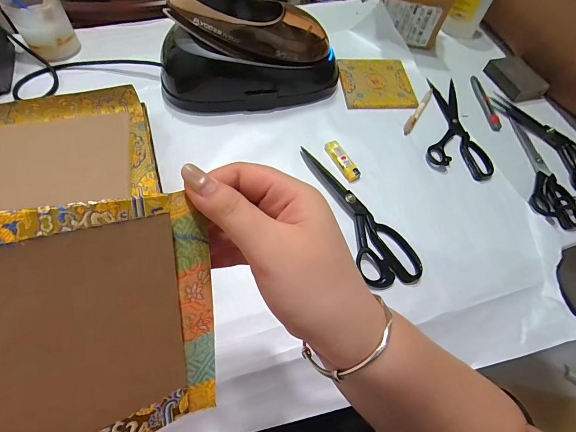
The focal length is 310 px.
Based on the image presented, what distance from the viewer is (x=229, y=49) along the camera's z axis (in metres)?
0.473

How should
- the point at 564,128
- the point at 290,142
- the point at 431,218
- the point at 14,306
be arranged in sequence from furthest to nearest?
the point at 564,128
the point at 290,142
the point at 431,218
the point at 14,306

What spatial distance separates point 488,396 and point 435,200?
0.275 meters

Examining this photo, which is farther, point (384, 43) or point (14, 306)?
point (384, 43)

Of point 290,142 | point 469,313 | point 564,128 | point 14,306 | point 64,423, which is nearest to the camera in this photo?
point 14,306

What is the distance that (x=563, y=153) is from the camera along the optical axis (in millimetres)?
520

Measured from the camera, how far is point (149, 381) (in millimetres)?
178

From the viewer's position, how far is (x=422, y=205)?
1.507 ft

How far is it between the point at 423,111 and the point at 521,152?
174 millimetres

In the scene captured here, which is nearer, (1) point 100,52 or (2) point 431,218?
(2) point 431,218

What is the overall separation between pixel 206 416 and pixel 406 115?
20.73 inches

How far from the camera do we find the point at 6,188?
0.378m

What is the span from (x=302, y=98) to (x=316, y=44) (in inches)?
3.37

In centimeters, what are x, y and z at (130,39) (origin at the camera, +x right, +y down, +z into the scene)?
(-31.2, -34.9, 62.2)

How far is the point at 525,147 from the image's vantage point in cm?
53.2

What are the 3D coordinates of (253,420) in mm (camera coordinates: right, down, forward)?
(-36, 216, 331)

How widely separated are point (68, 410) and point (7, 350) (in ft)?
0.147

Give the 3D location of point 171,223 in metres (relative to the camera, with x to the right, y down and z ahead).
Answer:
(-0.063, 0.004, 0.171)

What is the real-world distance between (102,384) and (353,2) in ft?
2.831

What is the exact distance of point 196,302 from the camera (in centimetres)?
18.5

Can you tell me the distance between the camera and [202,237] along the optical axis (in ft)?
0.600

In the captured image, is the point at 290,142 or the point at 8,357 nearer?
the point at 8,357

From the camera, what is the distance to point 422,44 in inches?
25.36
